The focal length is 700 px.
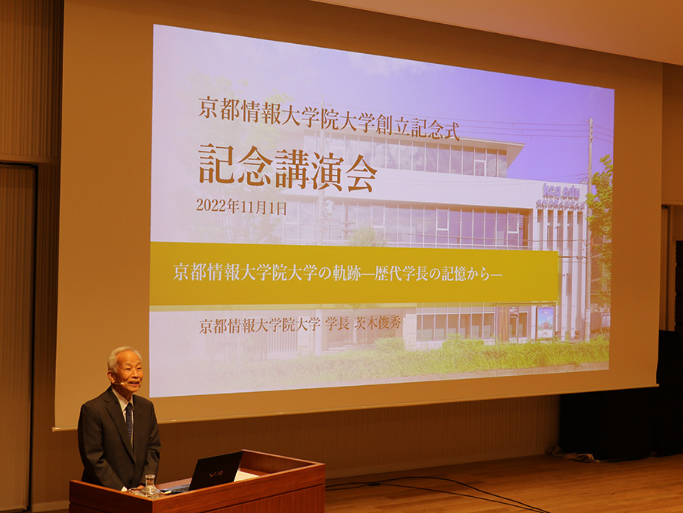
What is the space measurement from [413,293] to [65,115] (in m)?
2.55

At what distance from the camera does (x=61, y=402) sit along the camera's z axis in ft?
12.9

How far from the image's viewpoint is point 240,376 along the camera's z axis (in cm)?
443

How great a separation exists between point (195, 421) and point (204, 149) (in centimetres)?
178

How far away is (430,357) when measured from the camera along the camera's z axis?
16.6ft

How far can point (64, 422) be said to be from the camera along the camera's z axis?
3.96m

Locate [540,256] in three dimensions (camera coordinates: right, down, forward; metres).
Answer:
(1.55, 0.00, 5.50)

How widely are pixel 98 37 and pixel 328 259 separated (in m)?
1.95

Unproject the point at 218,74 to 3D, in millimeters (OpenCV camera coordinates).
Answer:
(-765, -1134, 4359)

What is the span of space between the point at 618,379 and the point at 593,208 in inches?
57.0

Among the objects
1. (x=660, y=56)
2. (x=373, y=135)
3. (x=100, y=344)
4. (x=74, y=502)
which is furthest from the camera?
(x=660, y=56)

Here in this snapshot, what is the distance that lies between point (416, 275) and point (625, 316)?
209 cm

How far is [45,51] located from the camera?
4334 mm

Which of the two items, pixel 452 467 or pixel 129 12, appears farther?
pixel 452 467

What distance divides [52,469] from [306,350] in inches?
70.9

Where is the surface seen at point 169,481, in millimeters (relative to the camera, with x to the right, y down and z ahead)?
(-1184, 1545, 4809)

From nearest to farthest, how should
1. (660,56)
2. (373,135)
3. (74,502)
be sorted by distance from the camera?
(74,502) → (373,135) → (660,56)

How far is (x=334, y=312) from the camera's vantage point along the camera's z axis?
15.5ft

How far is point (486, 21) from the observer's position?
4998mm

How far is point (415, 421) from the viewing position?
571 cm

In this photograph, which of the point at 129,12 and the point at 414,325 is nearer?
the point at 129,12

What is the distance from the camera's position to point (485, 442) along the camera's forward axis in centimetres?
608

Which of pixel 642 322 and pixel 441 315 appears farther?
pixel 642 322
